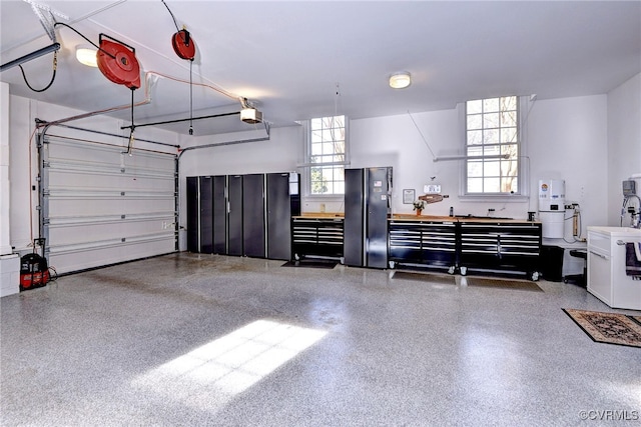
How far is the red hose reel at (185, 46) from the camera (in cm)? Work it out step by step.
Endpoints: (176, 31), (192, 61)
Real size: about 29.8 cm
Size in pixels = sqrt((192 - 176)^2 + (61 - 31)^2) = 34 px
Focal length: about 300 px
Distance from the camera = focal length * real size / size in pixels = 300 * 29.8 / 34 = 262.9 cm
